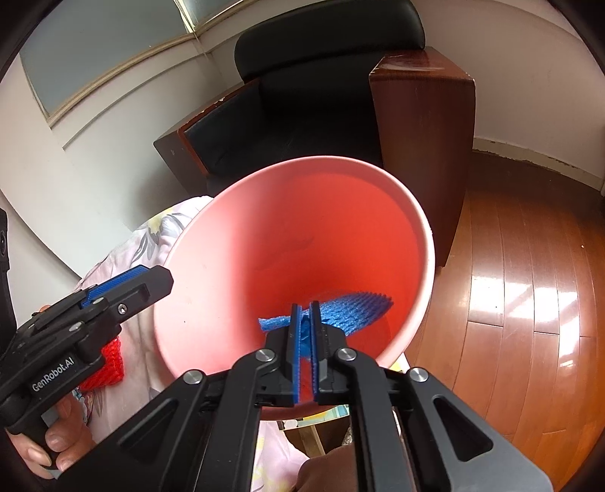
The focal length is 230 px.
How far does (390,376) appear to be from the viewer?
7.3 cm

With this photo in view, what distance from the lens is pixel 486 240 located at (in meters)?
0.608

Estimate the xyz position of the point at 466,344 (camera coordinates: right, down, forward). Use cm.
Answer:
(42.9, 25.0, 46.4)

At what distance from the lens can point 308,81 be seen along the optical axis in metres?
0.712

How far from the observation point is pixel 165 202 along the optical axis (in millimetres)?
1056

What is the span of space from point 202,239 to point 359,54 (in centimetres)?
82.6

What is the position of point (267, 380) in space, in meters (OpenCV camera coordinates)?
(-0.012, 0.045, 0.071)

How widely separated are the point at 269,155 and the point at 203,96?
90.6cm

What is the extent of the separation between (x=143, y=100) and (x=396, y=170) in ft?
3.877

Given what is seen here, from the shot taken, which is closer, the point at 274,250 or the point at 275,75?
the point at 274,250

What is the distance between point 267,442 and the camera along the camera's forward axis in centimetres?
20.2

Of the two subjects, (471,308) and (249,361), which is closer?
(249,361)

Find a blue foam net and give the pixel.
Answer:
[352,309]

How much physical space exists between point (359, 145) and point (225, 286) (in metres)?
0.457

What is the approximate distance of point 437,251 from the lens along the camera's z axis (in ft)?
1.858

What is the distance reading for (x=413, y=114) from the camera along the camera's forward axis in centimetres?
30.8

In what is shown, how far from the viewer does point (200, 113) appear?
1.976 ft
